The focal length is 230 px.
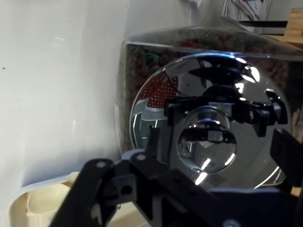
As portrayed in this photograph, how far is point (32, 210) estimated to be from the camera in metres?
0.268

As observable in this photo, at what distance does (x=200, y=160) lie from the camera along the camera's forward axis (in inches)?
7.23

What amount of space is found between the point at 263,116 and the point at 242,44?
6.9cm

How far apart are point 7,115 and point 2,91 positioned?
0.024 meters

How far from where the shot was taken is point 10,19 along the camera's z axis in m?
0.213

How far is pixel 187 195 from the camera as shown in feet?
0.272

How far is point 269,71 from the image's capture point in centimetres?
18.3

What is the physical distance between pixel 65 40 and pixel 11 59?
2.06 inches

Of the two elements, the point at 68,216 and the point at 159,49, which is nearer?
the point at 68,216

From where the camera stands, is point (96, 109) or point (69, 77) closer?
point (69, 77)

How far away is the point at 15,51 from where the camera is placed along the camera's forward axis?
22.2cm

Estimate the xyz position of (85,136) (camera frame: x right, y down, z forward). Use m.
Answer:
(-0.080, 0.029, 0.294)

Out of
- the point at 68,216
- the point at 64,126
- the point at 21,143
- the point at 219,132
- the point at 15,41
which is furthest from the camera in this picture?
the point at 64,126

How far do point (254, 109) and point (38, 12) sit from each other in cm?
21.0

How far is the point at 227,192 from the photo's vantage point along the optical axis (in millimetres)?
93

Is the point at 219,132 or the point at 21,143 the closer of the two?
the point at 219,132

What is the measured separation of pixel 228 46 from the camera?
19.3cm

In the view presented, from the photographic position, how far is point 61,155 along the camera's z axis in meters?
0.282

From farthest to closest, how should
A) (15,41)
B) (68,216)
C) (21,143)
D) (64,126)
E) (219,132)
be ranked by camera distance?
1. (64,126)
2. (21,143)
3. (15,41)
4. (219,132)
5. (68,216)

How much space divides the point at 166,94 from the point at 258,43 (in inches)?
3.74

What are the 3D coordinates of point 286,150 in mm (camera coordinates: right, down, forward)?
(82, 23, 134)

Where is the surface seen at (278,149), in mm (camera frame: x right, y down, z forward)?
(83, 24, 146)

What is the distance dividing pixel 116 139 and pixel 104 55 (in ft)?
0.377
